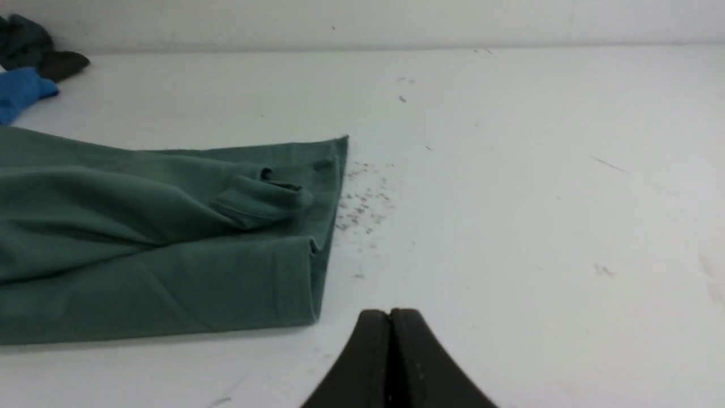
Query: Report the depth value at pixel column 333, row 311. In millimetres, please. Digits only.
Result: 333
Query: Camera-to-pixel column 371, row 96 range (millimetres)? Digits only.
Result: 649
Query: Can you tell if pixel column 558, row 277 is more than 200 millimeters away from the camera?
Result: yep
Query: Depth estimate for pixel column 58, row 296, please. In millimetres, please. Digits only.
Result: 317
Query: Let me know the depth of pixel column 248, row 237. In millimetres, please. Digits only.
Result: 367
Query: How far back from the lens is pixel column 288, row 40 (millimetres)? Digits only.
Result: 831
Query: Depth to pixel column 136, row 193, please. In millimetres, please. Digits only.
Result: 360
